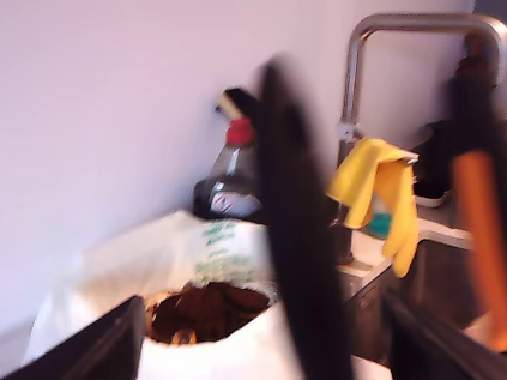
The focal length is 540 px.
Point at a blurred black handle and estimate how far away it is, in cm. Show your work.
Location: (301, 294)
Edge pixels: (274, 274), (336, 263)
Span in the image = √((336 - 274)² + (274 - 263)²) = 63 px
True span ≈ 1.6 cm
Depth = focal length × true span / span in the image = 540 × 1.6 / 63 = 13.7 cm
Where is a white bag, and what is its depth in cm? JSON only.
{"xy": [200, 378], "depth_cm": 38.0}
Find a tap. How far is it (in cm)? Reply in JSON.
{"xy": [415, 22], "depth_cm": 71.6}
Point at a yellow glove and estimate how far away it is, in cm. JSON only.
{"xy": [379, 191], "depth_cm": 75.8}
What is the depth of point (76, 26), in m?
0.516
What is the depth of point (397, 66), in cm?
113.5
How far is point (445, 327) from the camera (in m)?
0.108
